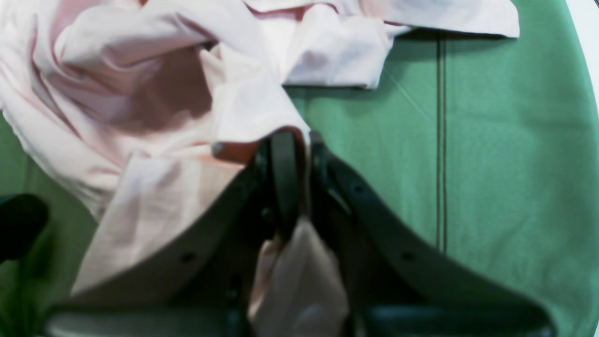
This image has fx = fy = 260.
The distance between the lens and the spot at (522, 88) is 26.0 centimeters.
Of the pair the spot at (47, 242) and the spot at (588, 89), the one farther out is the spot at (588, 89).
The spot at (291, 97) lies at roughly 24.3 centimeters from the camera.
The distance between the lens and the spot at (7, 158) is 21.3 centimeters.
